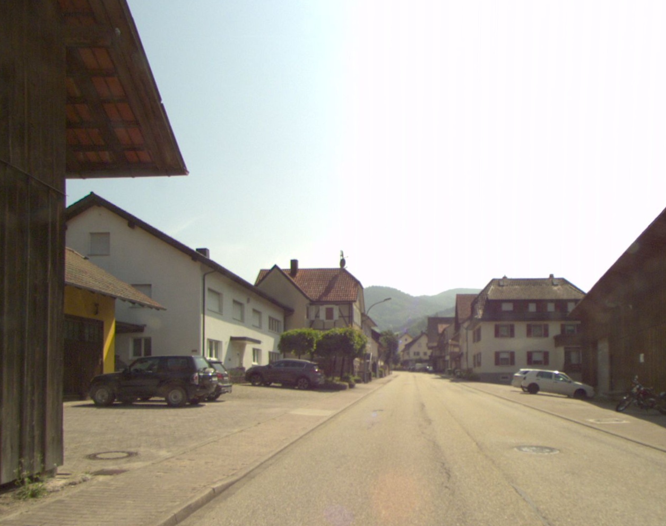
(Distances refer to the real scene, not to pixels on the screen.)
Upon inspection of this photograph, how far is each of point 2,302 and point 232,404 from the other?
594 inches

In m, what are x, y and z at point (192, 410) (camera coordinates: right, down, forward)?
(-4.87, 5.21, 17.08)

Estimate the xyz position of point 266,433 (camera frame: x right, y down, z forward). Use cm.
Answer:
(-157, 410, 1132)

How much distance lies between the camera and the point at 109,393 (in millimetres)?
17175

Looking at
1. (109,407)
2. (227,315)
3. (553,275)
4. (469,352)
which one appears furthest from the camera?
(469,352)

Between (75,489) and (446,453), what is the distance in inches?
229

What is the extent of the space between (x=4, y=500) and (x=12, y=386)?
1299mm

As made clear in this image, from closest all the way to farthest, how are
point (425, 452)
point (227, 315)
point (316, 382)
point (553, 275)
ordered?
point (425, 452)
point (316, 382)
point (227, 315)
point (553, 275)

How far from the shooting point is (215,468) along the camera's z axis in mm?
7560

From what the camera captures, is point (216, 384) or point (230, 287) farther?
point (230, 287)

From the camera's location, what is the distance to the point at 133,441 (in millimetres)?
10116

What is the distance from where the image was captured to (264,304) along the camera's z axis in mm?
38466

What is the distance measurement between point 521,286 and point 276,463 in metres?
51.8

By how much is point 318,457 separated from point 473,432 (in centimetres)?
419

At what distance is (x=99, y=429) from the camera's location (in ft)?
39.0

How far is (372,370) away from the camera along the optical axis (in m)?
46.9

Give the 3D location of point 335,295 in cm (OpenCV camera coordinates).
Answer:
(52, 328, 4642)

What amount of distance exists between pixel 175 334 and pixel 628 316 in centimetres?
2442

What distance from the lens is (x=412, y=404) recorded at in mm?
19215

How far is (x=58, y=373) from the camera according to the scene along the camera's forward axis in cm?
635

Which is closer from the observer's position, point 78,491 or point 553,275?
point 78,491

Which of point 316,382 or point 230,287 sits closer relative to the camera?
point 316,382

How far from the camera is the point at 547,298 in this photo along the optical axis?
50368 millimetres
